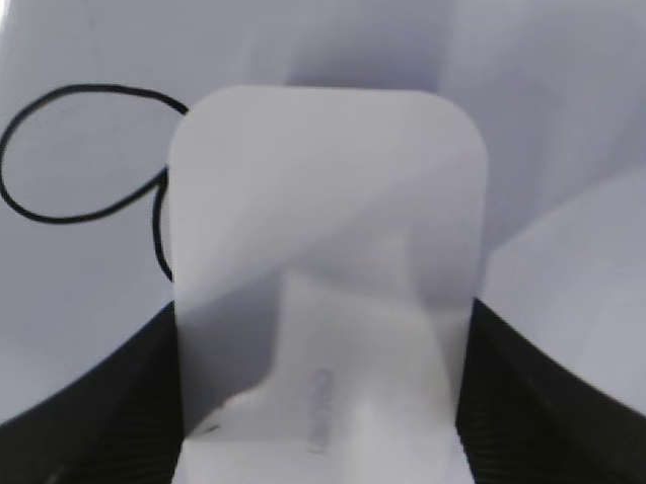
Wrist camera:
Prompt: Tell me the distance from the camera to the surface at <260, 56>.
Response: About 132mm

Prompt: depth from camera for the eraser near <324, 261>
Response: About 96mm

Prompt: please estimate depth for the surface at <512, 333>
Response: About 98mm

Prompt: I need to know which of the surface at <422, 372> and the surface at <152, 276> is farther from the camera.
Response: The surface at <152, 276>

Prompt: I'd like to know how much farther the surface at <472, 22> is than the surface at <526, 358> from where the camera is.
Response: About 43mm

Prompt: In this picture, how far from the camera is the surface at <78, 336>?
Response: About 161mm

